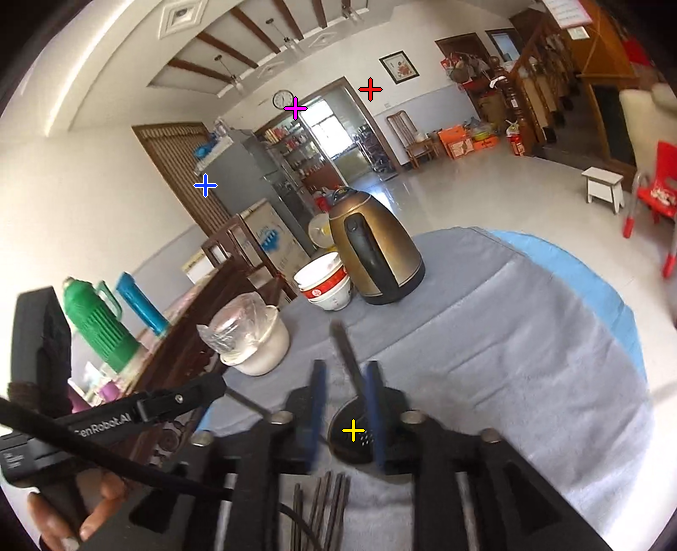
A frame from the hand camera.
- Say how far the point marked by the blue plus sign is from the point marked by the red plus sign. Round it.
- 3.0 m
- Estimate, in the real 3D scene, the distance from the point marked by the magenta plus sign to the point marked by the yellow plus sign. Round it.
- 4.7 m
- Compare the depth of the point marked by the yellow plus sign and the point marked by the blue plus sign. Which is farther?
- the point marked by the blue plus sign
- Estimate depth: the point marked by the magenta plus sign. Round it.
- 3.4 m
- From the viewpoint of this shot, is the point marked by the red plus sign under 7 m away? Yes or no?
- yes
